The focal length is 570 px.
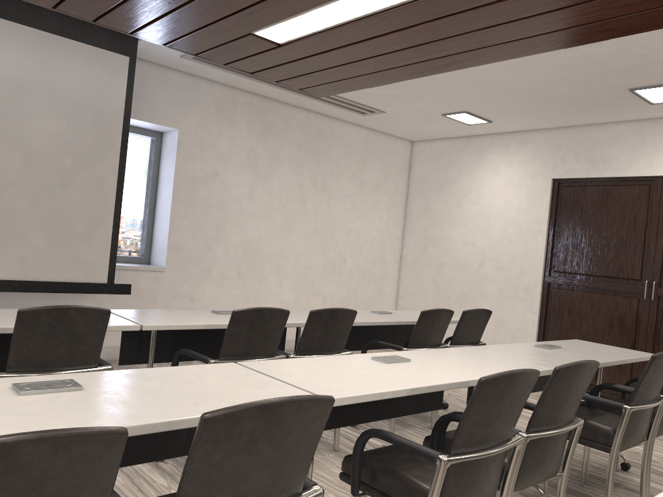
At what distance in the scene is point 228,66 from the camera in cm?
397

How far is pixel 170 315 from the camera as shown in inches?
137

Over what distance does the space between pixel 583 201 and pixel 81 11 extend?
17.4 ft

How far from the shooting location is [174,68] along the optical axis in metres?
5.78

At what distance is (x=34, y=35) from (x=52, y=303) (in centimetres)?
228

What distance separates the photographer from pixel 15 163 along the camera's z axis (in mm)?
4338

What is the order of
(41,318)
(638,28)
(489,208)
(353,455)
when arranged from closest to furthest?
(353,455) < (41,318) < (638,28) < (489,208)

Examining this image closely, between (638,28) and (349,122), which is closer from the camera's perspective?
(638,28)

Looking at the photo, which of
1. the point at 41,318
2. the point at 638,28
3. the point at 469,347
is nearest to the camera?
the point at 41,318

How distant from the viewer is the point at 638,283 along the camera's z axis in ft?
19.4

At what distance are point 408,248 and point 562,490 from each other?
570cm

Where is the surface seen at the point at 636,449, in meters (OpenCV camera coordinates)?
(2.30, 1.52, 4.34)

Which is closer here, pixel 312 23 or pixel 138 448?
pixel 138 448

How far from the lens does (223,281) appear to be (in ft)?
20.8

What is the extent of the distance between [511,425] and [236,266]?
4689mm

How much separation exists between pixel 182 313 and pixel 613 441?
2.54 meters

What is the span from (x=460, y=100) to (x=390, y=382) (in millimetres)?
4313

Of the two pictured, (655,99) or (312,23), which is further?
(655,99)

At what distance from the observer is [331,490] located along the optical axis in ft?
10.1

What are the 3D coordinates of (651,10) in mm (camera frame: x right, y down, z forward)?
(1404, -1049, 2523)

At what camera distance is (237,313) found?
2.97m

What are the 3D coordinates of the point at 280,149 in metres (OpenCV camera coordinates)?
(-0.60, -1.17, 6.73)

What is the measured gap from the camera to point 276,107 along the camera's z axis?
262 inches
